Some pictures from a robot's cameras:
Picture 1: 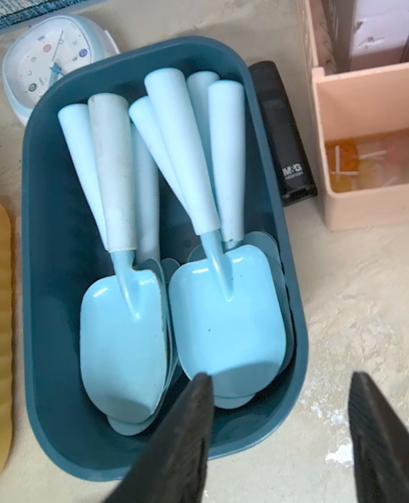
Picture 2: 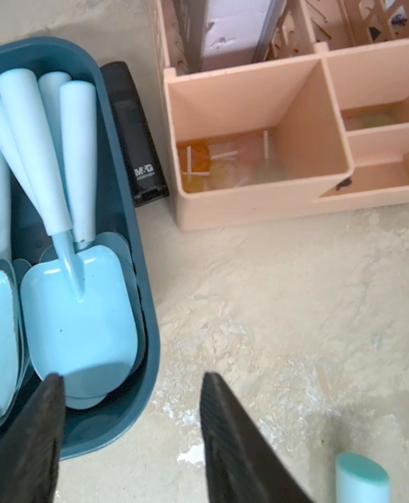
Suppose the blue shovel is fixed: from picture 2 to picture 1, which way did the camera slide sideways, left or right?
Left

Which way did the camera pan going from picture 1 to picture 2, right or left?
Right

